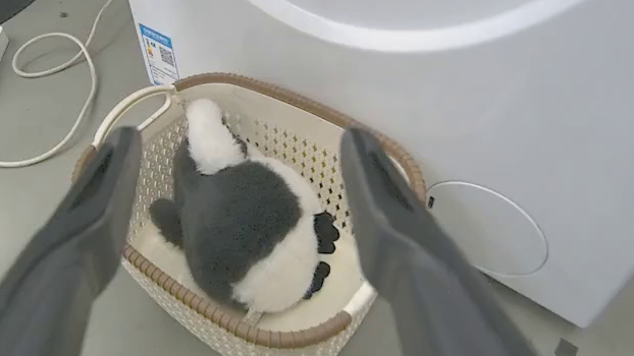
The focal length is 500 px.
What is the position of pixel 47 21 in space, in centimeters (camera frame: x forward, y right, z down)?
(91.9, -54.4, -31.5)

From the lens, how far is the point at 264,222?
1.524 ft

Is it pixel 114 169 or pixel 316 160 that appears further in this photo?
pixel 316 160

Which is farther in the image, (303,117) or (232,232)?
(303,117)

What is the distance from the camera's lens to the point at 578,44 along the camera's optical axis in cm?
34.3

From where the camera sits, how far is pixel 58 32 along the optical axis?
2.911 ft

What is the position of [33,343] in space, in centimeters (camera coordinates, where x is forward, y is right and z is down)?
(6.5, -3.8, 2.3)

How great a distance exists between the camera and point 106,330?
0.515 m

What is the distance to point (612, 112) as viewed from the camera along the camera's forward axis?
0.361m

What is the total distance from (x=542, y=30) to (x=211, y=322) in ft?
1.034

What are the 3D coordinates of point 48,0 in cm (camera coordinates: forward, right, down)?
(97.8, -58.0, -38.4)

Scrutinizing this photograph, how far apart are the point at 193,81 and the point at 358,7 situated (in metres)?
0.208

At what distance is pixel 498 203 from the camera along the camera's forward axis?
1.553ft

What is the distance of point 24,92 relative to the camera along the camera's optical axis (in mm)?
767

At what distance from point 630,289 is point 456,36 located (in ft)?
1.172

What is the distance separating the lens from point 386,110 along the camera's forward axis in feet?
1.567

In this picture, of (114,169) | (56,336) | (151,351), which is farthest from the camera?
(151,351)

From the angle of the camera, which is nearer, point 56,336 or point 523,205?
point 56,336

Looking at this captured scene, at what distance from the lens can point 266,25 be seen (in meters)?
0.498

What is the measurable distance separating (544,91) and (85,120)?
614 mm

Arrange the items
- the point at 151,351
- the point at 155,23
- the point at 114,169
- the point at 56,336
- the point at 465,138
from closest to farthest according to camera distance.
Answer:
the point at 56,336, the point at 114,169, the point at 465,138, the point at 151,351, the point at 155,23

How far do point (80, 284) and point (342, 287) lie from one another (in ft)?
1.515

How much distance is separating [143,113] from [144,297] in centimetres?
20.1
